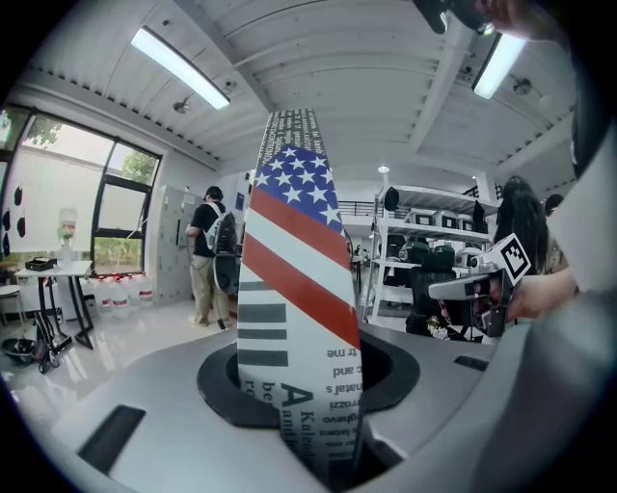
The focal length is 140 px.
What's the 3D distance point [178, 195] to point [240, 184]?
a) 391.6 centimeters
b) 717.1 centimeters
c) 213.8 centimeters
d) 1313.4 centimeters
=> c
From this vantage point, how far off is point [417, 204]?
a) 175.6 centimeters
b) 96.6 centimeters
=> a
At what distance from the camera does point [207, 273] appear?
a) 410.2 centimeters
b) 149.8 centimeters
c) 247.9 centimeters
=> b
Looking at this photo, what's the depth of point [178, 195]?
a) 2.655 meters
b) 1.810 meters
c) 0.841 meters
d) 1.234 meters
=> b
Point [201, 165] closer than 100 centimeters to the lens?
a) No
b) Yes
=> a
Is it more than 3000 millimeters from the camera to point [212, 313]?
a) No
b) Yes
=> a
